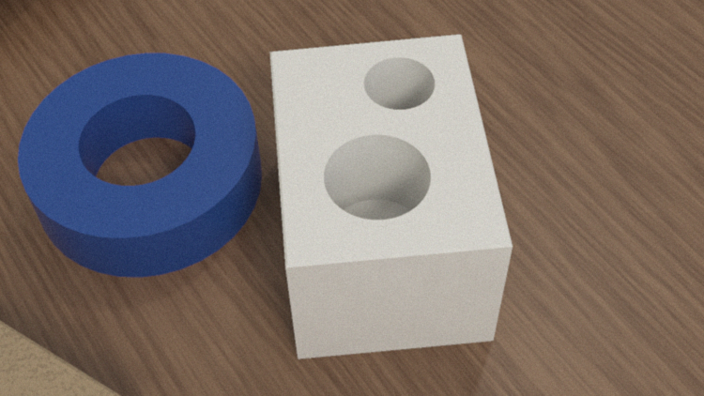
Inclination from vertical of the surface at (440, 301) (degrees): 0
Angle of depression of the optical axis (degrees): 54
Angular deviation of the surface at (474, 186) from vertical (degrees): 90
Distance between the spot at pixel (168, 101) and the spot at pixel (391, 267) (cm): 9
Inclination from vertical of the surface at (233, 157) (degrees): 90
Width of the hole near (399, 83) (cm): 2
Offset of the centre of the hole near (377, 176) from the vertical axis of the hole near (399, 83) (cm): 3
